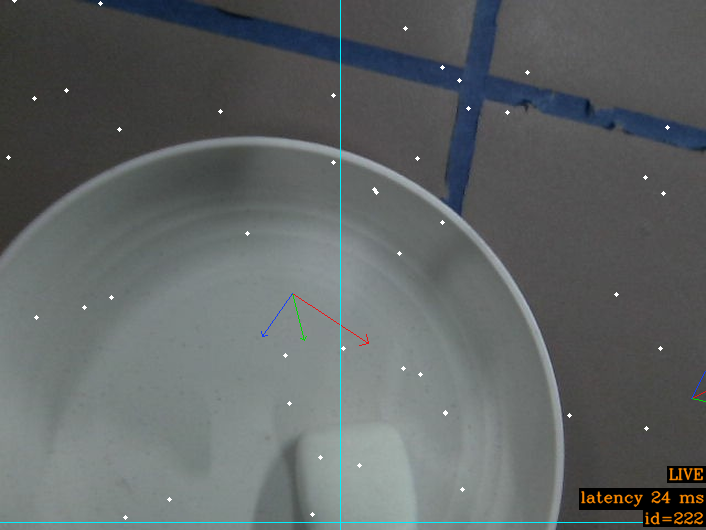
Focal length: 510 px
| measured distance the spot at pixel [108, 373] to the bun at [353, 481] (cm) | 9.6 |
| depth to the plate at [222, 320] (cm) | 18.8 |
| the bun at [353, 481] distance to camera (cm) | 18.3 |
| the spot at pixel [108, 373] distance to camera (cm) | 18.5 |
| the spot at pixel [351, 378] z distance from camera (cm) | 18.8 |
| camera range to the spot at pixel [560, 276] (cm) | 19.8 |
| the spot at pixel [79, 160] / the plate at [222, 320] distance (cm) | 7.8 |
